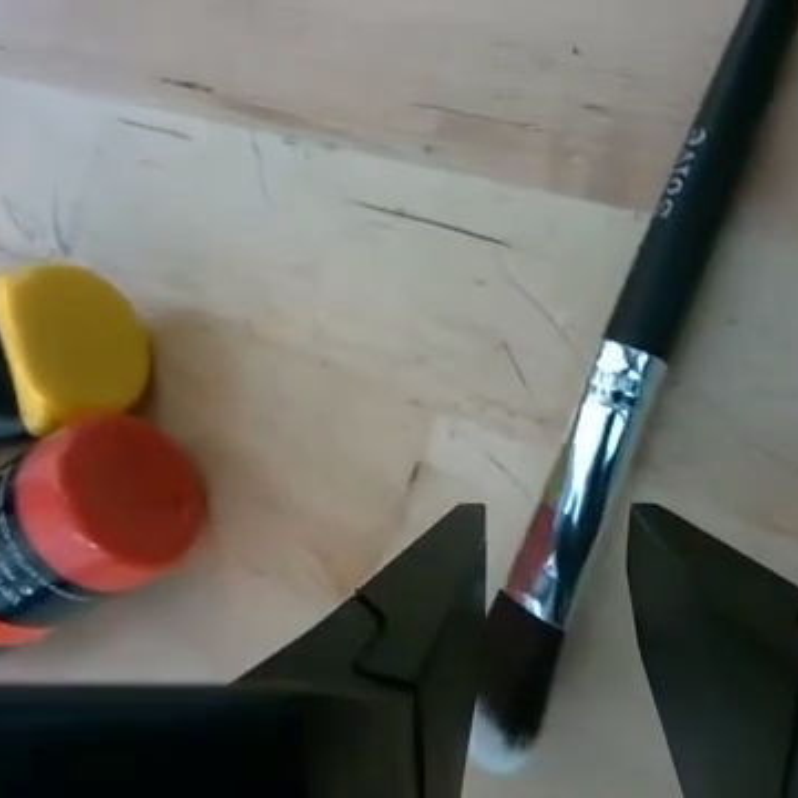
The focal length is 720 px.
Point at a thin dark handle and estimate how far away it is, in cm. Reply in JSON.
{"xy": [674, 253], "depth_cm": 11.5}
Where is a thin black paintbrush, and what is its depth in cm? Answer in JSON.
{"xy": [530, 608], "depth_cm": 11.4}
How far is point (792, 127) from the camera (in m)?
0.123
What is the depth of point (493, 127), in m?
0.143
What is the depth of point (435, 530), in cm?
9.3
